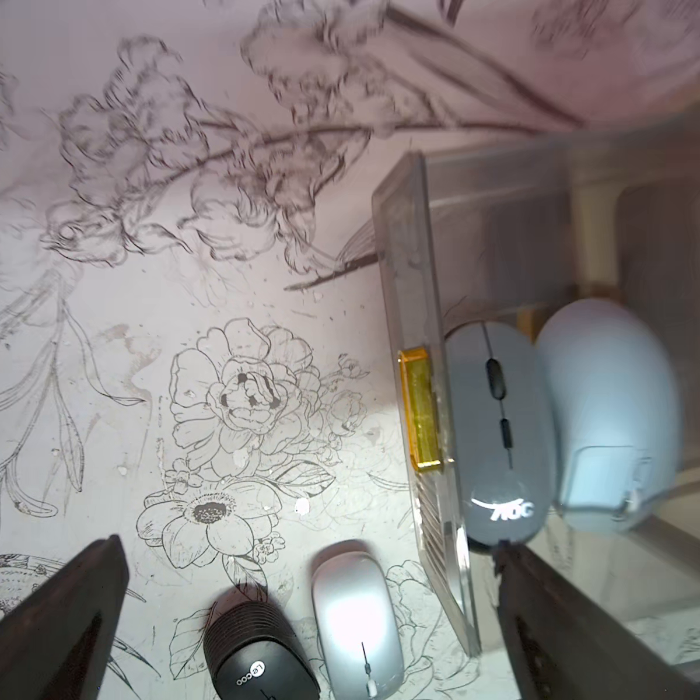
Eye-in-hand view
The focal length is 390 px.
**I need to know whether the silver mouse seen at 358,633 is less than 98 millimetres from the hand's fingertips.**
No.

